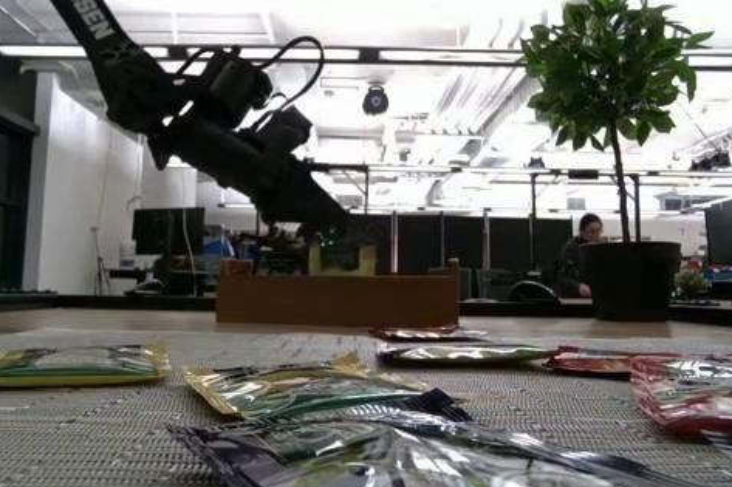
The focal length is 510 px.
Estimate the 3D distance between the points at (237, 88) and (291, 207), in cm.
14.7
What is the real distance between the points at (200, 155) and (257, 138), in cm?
6.2
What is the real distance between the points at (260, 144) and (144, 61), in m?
0.137
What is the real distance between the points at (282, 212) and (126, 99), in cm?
19.1
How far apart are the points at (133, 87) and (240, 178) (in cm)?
13.2
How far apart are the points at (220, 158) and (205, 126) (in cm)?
3.9
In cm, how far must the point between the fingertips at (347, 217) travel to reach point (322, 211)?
3.5
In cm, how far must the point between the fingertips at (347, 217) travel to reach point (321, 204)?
3.7
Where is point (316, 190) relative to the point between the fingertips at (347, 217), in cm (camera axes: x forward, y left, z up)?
-2.0, 3.3, 2.7
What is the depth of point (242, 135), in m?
0.533
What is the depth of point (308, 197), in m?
0.530
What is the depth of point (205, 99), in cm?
55.0
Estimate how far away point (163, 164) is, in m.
0.539
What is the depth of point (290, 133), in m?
0.466
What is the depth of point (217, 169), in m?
0.521
